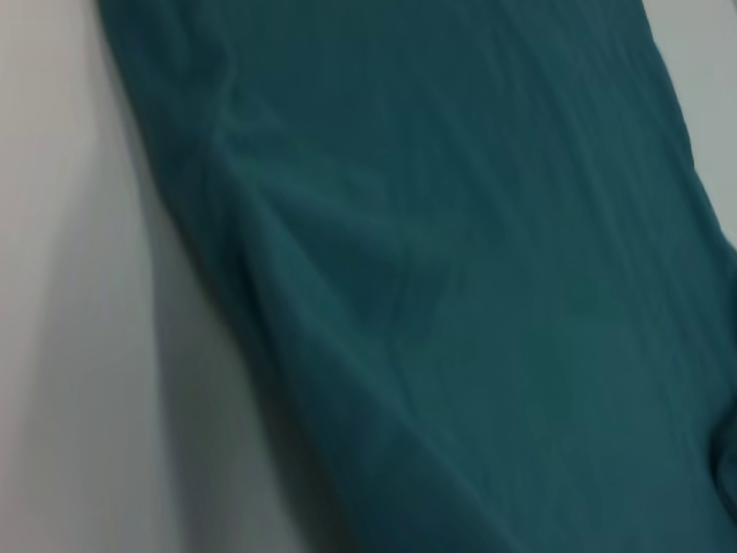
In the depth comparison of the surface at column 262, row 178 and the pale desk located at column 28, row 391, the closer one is the pale desk located at column 28, row 391.
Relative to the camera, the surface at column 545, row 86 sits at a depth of 50.4 cm.
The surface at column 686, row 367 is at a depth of 49.8 cm.
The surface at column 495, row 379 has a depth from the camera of 34.4 cm.
